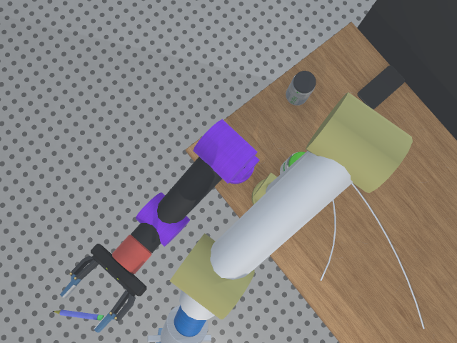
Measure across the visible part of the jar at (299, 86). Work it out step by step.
Actual span ≈ 6.4 cm
Opposite edges: (291, 81), (310, 94)
Apparent span = √((310 − 291)² + (94 − 81)²) = 23 px
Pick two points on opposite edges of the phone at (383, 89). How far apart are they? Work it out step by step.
Actual span ≈ 7.1 cm
Opposite edges: (373, 78), (389, 96)
Apparent span = √((389 − 373)² + (96 − 78)²) = 24 px
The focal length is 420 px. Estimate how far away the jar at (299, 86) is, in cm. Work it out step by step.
Distance from the camera = focal length × actual span / apparent span = 420 × 6.4 / 23 = 116.9 cm
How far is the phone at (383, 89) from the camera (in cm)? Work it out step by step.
Distance from the camera = focal length × actual span / apparent span = 420 × 7.1 / 24 = 124.2 cm
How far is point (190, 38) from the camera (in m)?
2.204
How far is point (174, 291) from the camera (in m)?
1.998
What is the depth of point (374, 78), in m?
1.266
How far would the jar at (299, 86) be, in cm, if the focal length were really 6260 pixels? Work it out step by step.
Distance from the camera = focal length × actual span / apparent span = 6260 × 6.4 / 23 = 1741.9 cm
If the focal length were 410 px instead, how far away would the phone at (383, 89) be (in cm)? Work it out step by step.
Distance from the camera = focal length × actual span / apparent span = 410 × 7.1 / 24 = 121.3 cm
